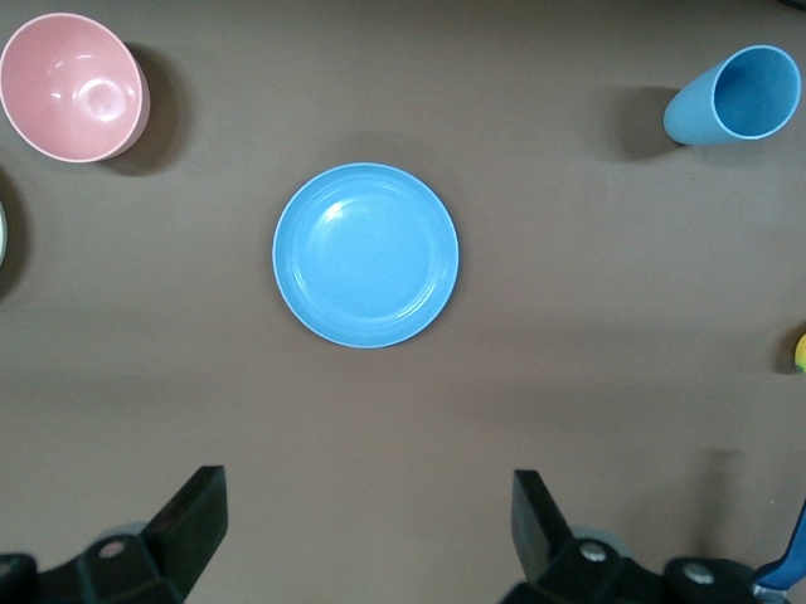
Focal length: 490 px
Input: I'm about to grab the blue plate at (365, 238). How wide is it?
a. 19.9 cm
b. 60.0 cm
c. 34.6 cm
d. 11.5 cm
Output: a.
